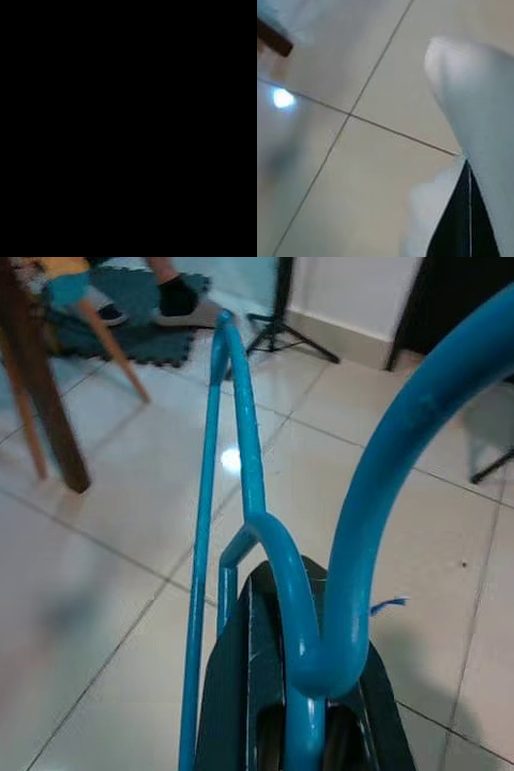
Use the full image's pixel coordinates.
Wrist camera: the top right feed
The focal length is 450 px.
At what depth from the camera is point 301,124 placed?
1050 mm

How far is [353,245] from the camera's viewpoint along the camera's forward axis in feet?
2.833

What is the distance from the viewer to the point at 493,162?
7.2 cm

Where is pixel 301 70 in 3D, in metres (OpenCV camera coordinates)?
(-0.196, -0.139, 1.119)

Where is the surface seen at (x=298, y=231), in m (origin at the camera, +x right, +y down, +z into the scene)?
(-0.161, 0.197, 0.940)

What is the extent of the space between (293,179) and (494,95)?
3.124 ft

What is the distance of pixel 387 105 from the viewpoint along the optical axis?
94.3 centimetres

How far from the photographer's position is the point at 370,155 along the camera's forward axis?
0.917m

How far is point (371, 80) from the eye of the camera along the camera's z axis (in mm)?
989

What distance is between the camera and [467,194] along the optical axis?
7.1 centimetres

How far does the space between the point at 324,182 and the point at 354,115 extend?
0.148 metres

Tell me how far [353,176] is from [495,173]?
85.6 cm

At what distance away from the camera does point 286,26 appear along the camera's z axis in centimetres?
121.7

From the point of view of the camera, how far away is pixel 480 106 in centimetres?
7.8

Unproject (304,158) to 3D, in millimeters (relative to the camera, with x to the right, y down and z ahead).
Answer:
(-165, 59, 1007)

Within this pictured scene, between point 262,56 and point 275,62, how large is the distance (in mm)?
61
